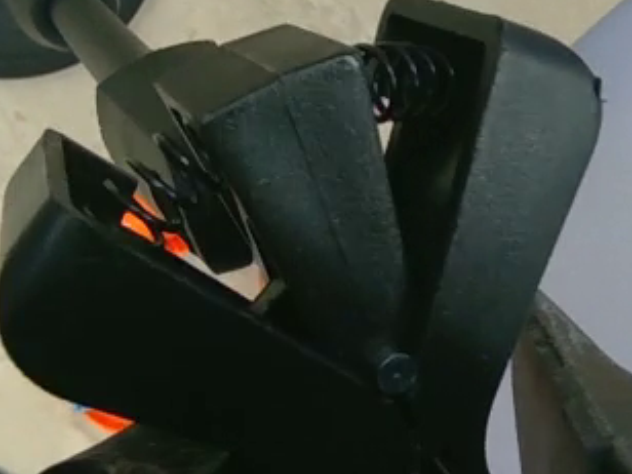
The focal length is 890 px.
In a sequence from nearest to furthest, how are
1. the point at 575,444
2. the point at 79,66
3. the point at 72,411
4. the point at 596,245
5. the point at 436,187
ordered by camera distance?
the point at 575,444 → the point at 436,187 → the point at 79,66 → the point at 596,245 → the point at 72,411

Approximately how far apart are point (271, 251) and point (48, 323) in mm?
23

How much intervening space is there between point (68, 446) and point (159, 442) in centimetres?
37.2

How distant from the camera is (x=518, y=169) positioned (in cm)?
9.8

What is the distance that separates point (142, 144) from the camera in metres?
0.110

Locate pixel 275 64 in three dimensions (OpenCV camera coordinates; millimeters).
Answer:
(-4, -19, 97)

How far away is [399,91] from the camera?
0.331ft

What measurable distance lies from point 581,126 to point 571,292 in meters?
0.310

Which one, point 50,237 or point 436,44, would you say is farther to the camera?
point 436,44

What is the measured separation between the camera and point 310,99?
9.3 cm

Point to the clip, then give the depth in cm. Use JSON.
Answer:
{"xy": [269, 220], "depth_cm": 9.4}

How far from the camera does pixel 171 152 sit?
101 mm

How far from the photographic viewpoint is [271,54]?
0.101 meters

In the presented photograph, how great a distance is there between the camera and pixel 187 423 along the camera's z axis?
91 mm

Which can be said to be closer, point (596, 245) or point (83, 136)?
point (83, 136)

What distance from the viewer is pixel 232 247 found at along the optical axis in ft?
0.326

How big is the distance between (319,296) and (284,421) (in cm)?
1.4

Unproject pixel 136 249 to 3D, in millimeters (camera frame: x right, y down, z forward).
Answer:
(-16, 1, 86)
